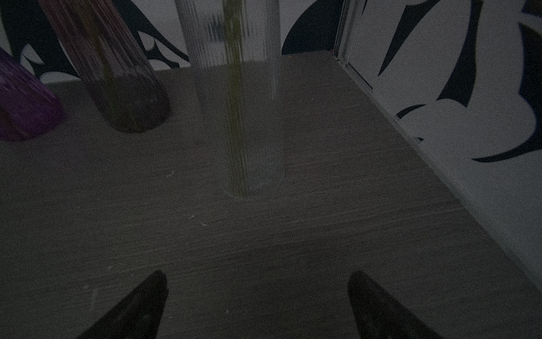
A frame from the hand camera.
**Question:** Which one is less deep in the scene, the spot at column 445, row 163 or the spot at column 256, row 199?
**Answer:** the spot at column 256, row 199

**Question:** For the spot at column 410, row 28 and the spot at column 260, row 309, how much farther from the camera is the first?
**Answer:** 164 mm

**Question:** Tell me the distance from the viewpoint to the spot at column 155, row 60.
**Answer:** 450 mm

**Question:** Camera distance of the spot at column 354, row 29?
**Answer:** 449 mm

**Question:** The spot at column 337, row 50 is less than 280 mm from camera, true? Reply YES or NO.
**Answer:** NO

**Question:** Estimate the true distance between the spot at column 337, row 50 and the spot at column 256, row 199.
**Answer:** 454 mm

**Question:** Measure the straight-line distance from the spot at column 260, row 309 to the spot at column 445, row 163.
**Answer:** 332 mm

